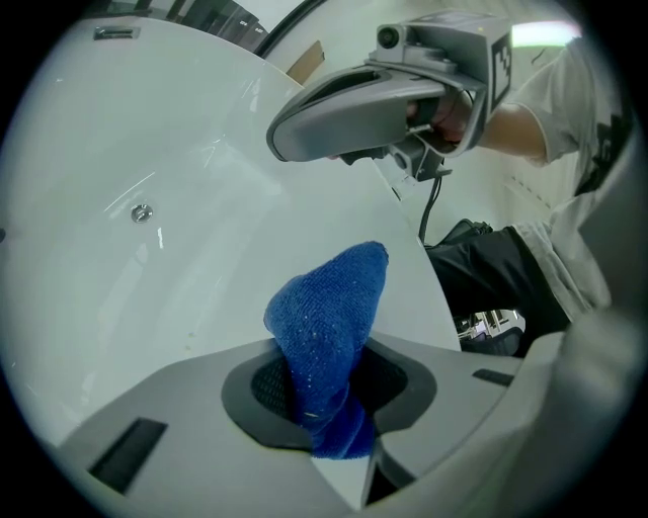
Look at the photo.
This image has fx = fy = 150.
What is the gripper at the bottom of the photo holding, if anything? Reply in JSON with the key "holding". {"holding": "blue cloth"}
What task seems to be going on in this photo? Someone seems to be wiping down a white tub or basin with a cloth.
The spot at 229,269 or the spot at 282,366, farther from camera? spot at 229,269
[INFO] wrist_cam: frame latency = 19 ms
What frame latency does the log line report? 19 ms
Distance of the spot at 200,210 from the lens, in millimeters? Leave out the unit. 435
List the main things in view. blue cloth, white basin or tub, drain, grippers, person's arm
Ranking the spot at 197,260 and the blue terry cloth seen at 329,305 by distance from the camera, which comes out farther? spot at 197,260
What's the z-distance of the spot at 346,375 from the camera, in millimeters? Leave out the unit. 72
